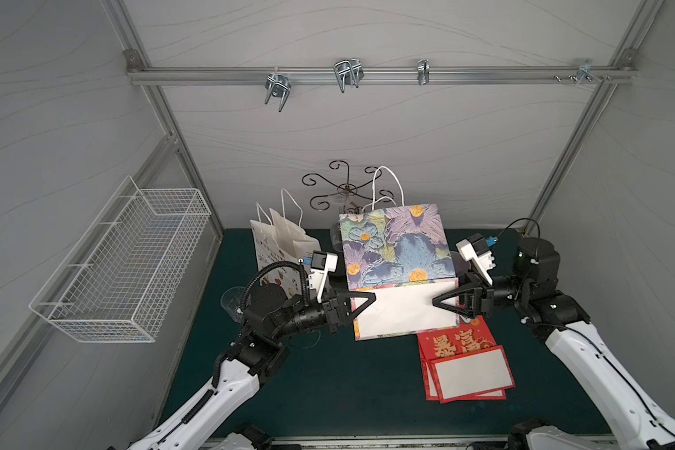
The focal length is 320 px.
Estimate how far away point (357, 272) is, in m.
0.625
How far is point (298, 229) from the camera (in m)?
0.886
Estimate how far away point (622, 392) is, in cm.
43.9
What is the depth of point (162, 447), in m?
0.420
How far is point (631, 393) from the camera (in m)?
0.437
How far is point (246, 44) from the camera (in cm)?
79.4
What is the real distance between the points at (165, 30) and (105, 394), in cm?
85.1
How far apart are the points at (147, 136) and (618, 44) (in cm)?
122.4
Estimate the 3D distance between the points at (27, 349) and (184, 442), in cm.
32.2
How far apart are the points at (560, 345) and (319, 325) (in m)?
0.398
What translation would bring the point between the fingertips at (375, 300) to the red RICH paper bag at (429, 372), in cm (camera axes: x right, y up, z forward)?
15.5, -22.6, 24.6
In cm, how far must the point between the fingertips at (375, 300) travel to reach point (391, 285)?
4.2
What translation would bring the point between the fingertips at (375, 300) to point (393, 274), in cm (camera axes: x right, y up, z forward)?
3.5, 5.0, -0.2
